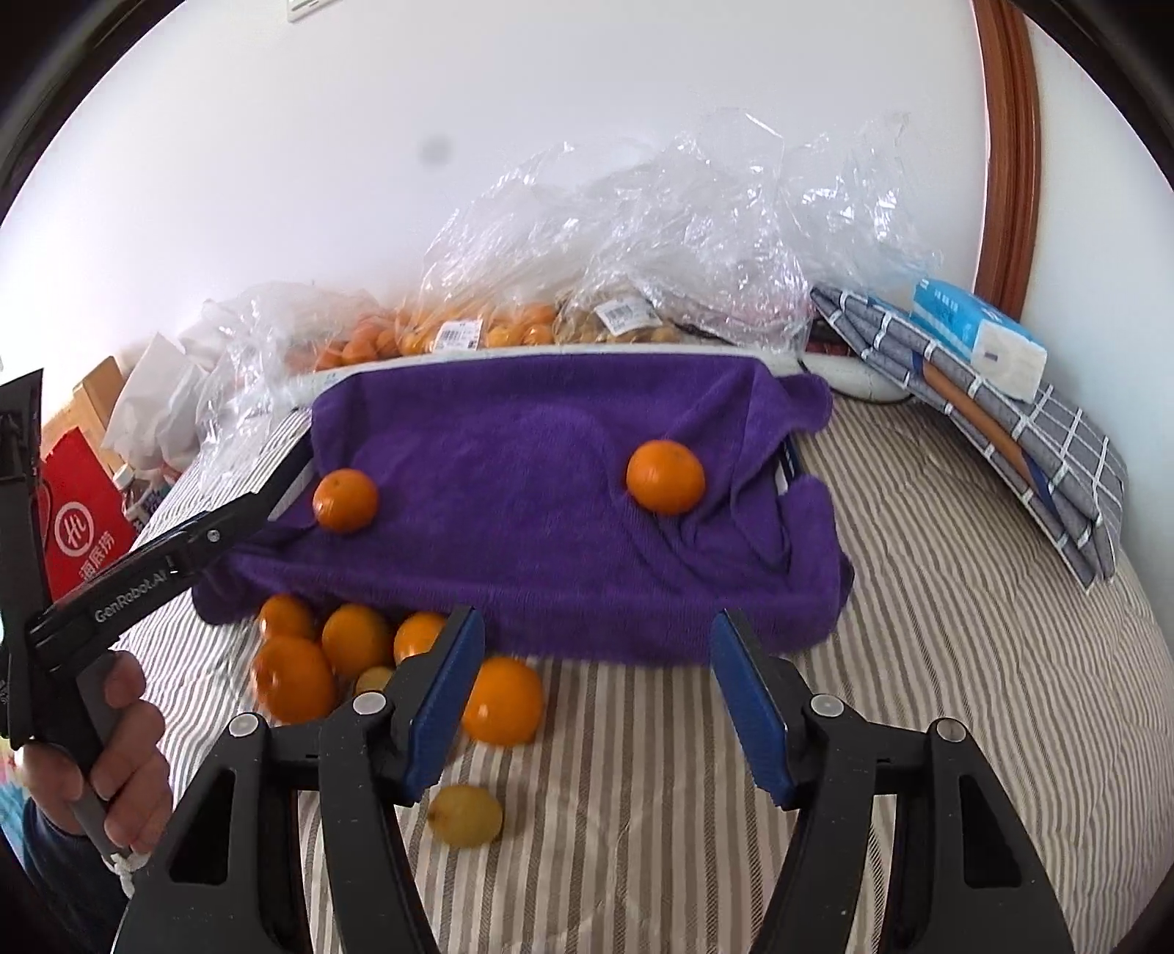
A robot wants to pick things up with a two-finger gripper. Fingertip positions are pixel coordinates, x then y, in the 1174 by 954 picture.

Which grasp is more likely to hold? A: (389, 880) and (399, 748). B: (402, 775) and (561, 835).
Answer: B

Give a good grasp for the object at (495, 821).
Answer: [[453, 873], [489, 765]]

